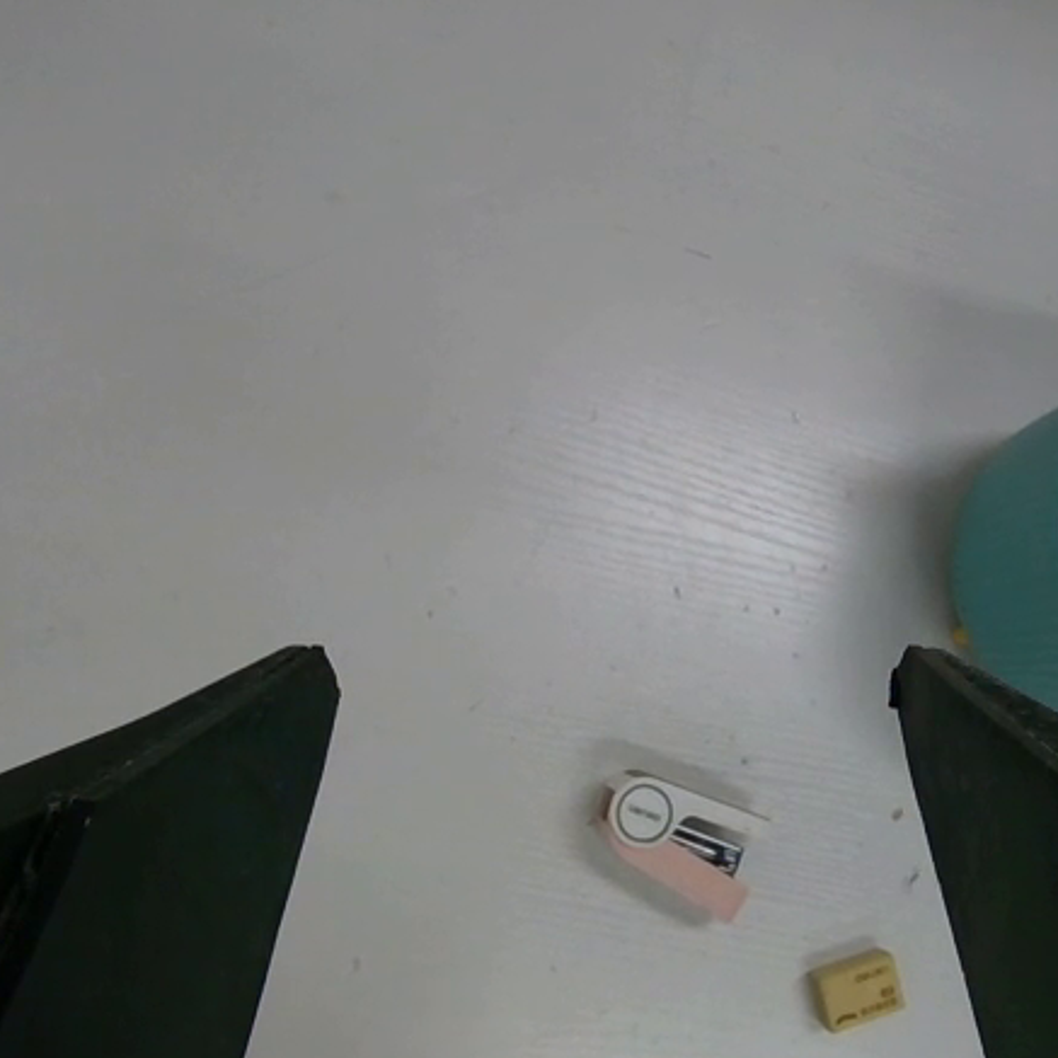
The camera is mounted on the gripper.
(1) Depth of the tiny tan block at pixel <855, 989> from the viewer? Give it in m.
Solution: The depth is 0.371 meters.
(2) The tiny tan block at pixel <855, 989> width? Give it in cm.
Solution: The tiny tan block at pixel <855, 989>: about 3.4 centimeters.
